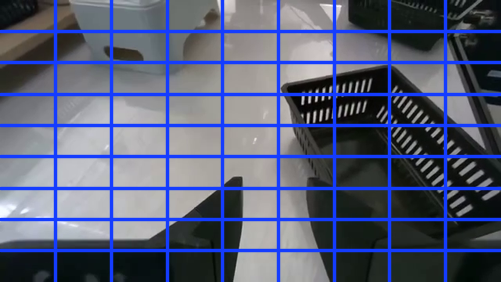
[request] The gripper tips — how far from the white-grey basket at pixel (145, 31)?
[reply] ~256 millimeters
